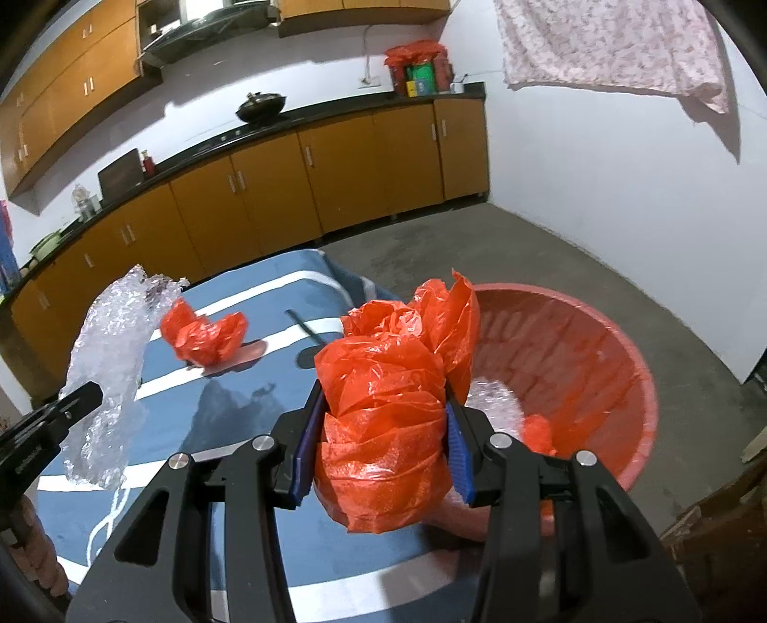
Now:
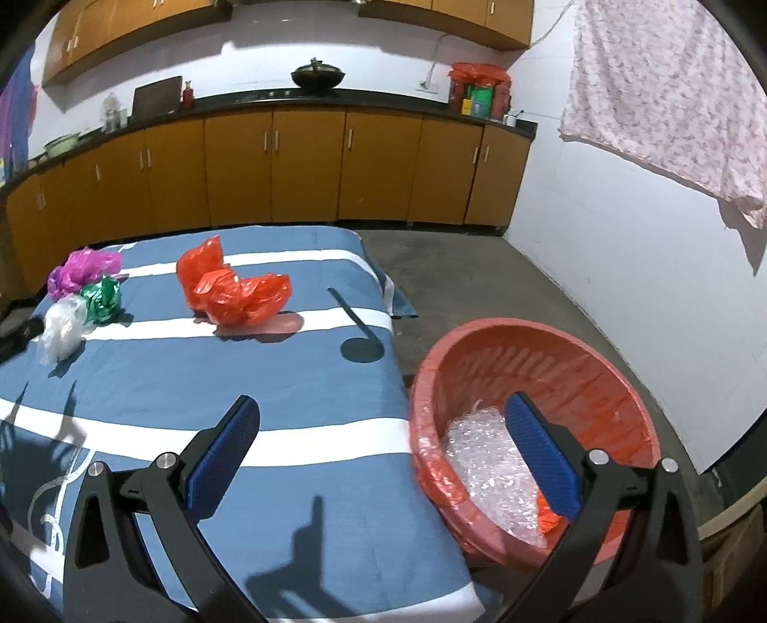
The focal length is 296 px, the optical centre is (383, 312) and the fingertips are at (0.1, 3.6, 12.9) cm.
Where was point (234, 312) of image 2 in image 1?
[209, 354]
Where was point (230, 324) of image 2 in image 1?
[209, 364]
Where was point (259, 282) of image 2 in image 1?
[221, 324]
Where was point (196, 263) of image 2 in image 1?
[172, 323]
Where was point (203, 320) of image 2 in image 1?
[192, 366]
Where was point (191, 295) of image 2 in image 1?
[177, 350]
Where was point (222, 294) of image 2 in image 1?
[195, 343]
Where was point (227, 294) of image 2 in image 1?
[199, 341]
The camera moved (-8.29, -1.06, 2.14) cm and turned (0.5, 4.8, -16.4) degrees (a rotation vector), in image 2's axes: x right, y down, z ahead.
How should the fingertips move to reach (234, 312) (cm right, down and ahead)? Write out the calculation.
Match in image 1: (209, 354)
Lens distortion: too large to triangulate
Depth by eye: about 23.2 cm
Right of the camera: about -12.8 cm
Down from the camera: about 0.1 cm
Offset = (right, down, depth) - fingertips = (-12.8, 0.1, 23.2) - (0.1, 3.6, 12.9) = (-12.9, -3.5, 10.3) cm
Between the fingers? no
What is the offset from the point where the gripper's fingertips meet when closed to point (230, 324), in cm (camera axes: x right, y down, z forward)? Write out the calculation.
Match in image 1: (209, 364)
Lens distortion: too large to triangulate
Depth by eye: about 24.2 cm
Right of the camera: about -13.8 cm
Down from the camera: about 1.1 cm
Offset = (right, down, depth) - fingertips = (-13.8, 1.1, 24.2) - (0.1, 3.6, 12.9) = (-13.9, -2.5, 11.3) cm
Between the fingers? no
